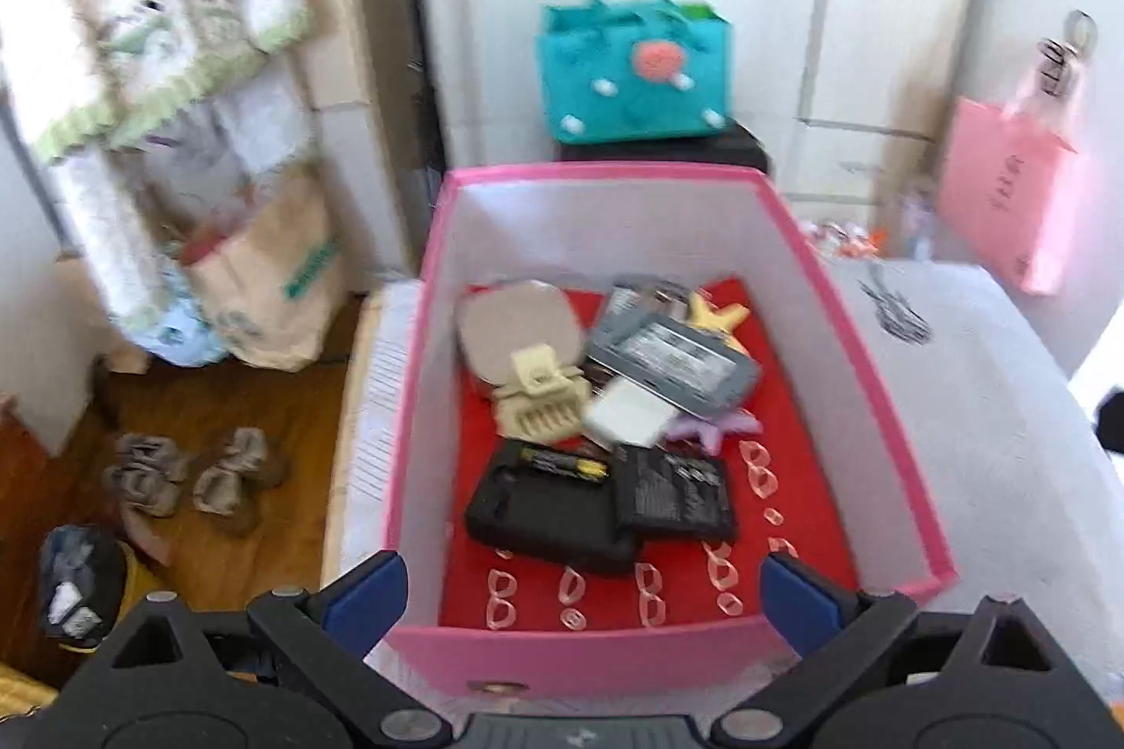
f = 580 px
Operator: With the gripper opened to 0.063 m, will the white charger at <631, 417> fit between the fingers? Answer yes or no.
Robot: Yes.
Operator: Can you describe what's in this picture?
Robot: Your gripper is in front of a pink-rimmed box with a red bottom holding small items such as a beige claw clip, dark flat objects and star-shaped pieces, with bags and shoes around the room.
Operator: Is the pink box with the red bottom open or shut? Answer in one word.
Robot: Open
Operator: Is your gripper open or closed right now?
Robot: Your gripper is open.
